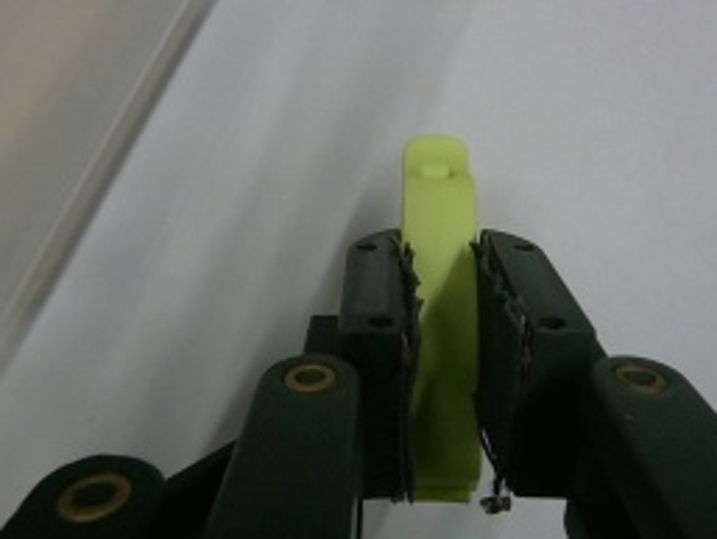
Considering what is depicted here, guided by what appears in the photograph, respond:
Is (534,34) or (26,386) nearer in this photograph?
(26,386)

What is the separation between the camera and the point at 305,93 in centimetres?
15.4

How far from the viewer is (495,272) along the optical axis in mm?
88

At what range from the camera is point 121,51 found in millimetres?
158

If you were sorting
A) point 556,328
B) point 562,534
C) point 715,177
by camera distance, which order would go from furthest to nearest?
point 715,177
point 562,534
point 556,328

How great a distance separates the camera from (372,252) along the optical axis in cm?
9.5

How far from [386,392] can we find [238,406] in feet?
0.209

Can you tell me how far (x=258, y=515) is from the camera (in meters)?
0.051

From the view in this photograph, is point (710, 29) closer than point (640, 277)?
No

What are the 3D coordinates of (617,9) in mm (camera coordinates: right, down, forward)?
(71, -71, 161)

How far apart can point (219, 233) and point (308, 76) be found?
47 millimetres

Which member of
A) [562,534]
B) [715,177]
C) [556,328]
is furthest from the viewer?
[715,177]

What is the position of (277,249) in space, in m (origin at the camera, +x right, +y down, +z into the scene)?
(-0.019, -0.005, 0.141)

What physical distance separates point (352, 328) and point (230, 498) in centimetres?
2.7

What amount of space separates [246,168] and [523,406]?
0.097 m

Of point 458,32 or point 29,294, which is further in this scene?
point 458,32

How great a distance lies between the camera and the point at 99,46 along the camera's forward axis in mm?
159

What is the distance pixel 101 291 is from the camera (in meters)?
0.138

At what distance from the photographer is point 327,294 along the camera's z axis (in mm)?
137

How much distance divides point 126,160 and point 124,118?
0.012 metres

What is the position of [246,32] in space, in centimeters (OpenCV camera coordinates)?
(-2.9, -6.3, 16.0)

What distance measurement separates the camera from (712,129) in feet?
0.489
